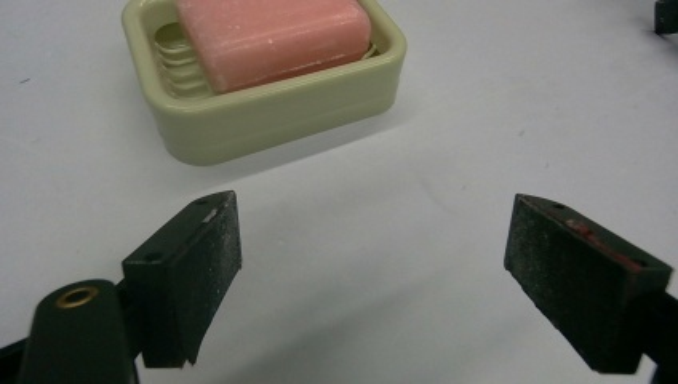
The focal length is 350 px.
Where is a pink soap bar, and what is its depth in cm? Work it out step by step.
Location: (264, 42)
Endpoints: (192, 46), (368, 46)
Apparent size = 368 - 192 = 176 px
Real size: about 7.7 cm
Depth = focal length * real size / apparent size = 350 * 7.7 / 176 = 15.3 cm
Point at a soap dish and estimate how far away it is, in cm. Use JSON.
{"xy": [215, 127], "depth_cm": 14.3}
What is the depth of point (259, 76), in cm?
14.6
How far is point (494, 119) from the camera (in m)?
0.194
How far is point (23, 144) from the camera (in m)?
0.155
